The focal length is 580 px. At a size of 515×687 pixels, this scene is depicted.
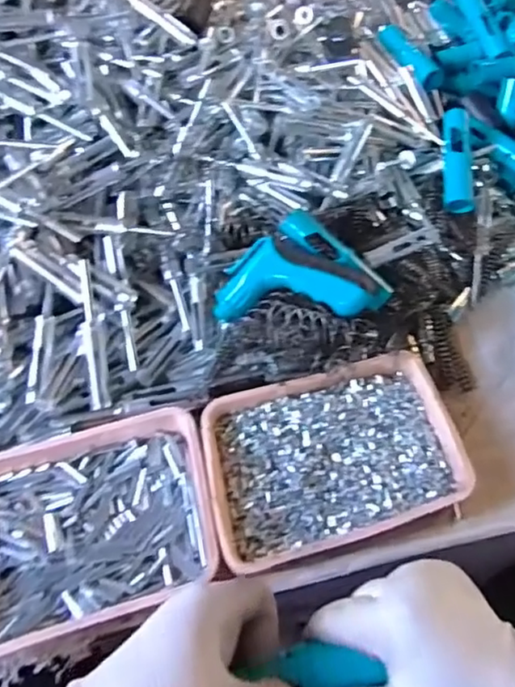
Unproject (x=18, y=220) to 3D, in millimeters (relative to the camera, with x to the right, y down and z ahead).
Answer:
(-218, -119, 552)

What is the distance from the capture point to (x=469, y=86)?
26.79 inches

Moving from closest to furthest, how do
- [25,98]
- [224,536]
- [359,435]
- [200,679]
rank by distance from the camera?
[200,679]
[224,536]
[359,435]
[25,98]

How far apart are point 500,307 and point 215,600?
0.399 m

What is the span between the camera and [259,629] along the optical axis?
37.8 centimetres

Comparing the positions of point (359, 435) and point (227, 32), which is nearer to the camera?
point (359, 435)

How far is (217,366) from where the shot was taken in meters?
0.549

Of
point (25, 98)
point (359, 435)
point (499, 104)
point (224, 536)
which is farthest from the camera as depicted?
point (499, 104)

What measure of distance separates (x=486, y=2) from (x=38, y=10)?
1.830 ft

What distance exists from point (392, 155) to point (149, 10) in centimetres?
30.9

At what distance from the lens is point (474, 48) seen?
0.703 metres

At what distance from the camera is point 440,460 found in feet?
1.643

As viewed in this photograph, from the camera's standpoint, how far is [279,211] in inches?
22.83

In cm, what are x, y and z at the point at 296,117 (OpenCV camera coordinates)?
(4.1, -24.0, 58.1)

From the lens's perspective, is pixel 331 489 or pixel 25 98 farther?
pixel 25 98

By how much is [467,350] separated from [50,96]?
49.2 centimetres

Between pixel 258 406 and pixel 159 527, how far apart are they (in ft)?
0.390

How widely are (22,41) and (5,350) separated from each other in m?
0.334

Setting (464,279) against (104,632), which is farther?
(464,279)

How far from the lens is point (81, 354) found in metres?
0.547

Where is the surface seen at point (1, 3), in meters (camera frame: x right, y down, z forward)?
(-0.272, -0.363, 0.593)

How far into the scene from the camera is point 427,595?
361 millimetres

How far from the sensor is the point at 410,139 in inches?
24.01
